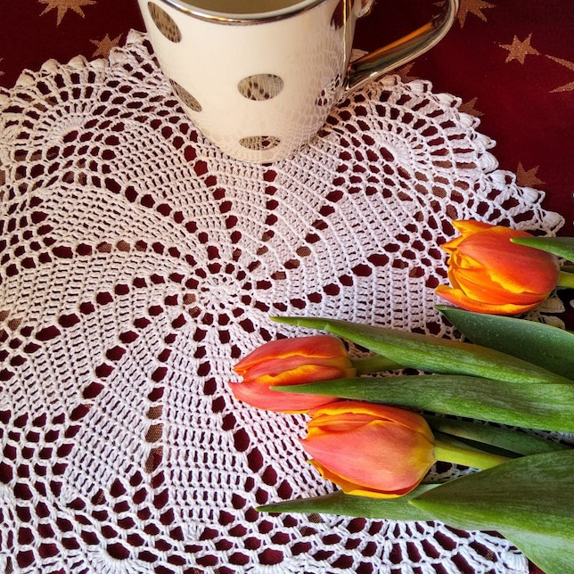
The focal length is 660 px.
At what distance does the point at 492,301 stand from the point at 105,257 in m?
0.22

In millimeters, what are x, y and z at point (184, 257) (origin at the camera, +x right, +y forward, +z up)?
(-63, 402, 18)

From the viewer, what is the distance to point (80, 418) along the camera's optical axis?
36 centimetres

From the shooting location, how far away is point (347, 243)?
400 millimetres

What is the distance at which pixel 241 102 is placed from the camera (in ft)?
1.17

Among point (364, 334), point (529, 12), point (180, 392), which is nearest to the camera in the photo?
point (364, 334)

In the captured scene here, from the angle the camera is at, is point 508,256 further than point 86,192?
No

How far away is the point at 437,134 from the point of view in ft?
1.39

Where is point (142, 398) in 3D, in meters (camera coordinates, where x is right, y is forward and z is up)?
(-0.08, 0.37, -0.06)

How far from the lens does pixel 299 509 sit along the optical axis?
1.00 ft

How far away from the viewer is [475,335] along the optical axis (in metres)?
0.35

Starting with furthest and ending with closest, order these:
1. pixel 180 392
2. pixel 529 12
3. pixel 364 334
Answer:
pixel 529 12, pixel 180 392, pixel 364 334

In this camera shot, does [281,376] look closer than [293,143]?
Yes

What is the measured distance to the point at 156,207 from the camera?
411 millimetres

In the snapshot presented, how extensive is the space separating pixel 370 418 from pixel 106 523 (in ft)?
0.50

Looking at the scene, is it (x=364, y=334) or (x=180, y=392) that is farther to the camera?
(x=180, y=392)

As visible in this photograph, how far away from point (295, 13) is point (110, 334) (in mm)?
204

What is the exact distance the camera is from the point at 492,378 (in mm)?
308

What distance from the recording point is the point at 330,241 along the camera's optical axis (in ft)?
1.32

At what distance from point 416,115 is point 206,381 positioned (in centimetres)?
22

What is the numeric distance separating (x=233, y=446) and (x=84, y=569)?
0.10 m

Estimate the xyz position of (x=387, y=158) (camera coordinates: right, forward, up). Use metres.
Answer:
(0.06, 0.42, 0.08)

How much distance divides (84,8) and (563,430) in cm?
42
